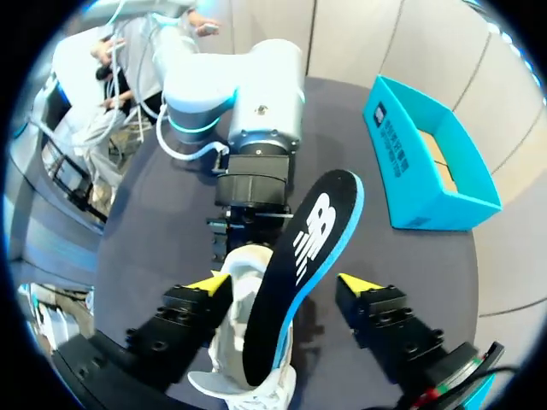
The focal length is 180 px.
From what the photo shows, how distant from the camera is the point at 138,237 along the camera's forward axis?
270 mm

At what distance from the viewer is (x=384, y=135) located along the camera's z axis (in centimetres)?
33.0

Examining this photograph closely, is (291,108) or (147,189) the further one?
(147,189)

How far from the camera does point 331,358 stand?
203mm

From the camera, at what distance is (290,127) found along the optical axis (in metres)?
0.193

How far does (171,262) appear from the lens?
257 millimetres

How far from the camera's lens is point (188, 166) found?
34.2cm

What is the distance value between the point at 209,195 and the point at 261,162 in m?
0.168

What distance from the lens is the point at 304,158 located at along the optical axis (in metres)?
0.356

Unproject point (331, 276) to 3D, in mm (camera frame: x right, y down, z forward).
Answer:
(72, 103, 262)

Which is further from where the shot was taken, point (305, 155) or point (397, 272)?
point (305, 155)

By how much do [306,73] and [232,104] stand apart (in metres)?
1.298

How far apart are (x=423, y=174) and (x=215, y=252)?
0.320m

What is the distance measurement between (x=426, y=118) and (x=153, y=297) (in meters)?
0.841

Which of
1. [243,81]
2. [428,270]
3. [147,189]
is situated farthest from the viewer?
[147,189]

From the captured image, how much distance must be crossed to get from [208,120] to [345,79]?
1478 millimetres

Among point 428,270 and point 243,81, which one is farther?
point 428,270

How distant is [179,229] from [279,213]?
0.668ft

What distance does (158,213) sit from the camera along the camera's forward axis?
293mm

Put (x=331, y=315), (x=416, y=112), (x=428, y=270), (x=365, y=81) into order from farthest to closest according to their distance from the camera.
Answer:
1. (x=365, y=81)
2. (x=416, y=112)
3. (x=428, y=270)
4. (x=331, y=315)

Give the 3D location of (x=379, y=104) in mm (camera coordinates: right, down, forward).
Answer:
(227, -253, 335)

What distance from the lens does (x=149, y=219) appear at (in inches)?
11.33

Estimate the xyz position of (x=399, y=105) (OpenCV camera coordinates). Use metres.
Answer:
(0.224, -0.205, 0.256)
